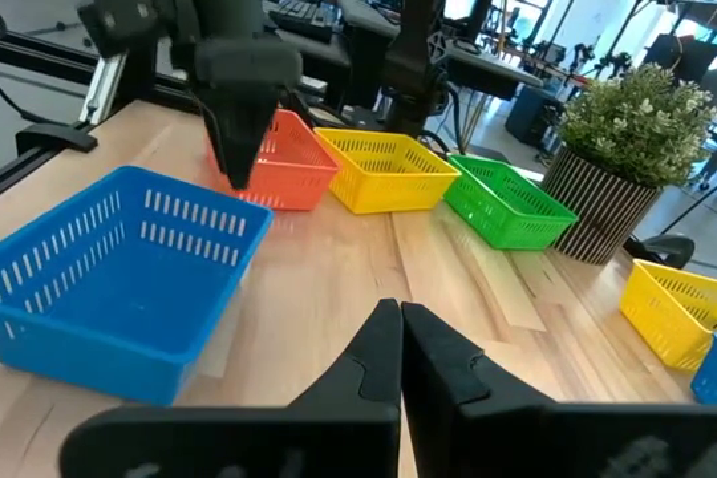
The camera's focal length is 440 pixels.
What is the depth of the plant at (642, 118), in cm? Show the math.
Actual span ≈ 12.5 cm
Edge pixels: (615, 173), (666, 71)
Apparent span = √((666 − 615)² + (173 − 71)²) = 114 px
Distance from the camera = focal length × actual span ÷ apparent span = 440 × 12.5 ÷ 114 = 48.2 cm
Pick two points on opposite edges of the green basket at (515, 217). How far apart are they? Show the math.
Actual span ≈ 13.5 cm
Edge pixels: (460, 176), (550, 243)
Apparent span = √((550 − 460)² + (243 − 176)²) = 112 px
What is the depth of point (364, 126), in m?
0.673
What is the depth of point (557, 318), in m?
0.424
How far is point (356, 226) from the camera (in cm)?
45.2
